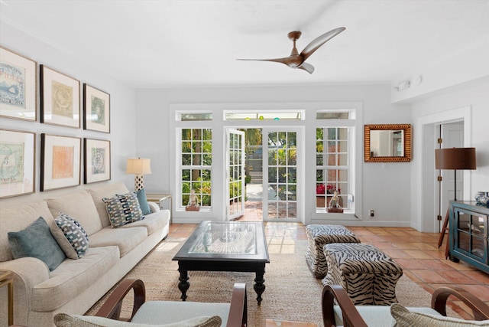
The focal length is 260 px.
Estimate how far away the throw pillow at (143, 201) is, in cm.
389.1
